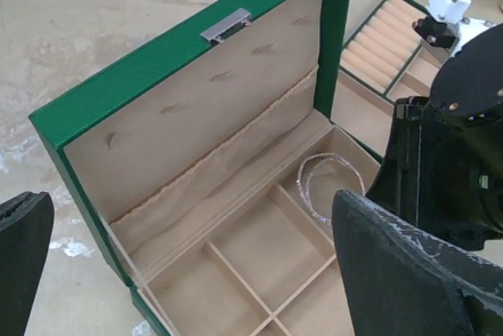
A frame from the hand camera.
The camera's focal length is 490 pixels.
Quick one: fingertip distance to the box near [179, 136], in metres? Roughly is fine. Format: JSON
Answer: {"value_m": 0.18}
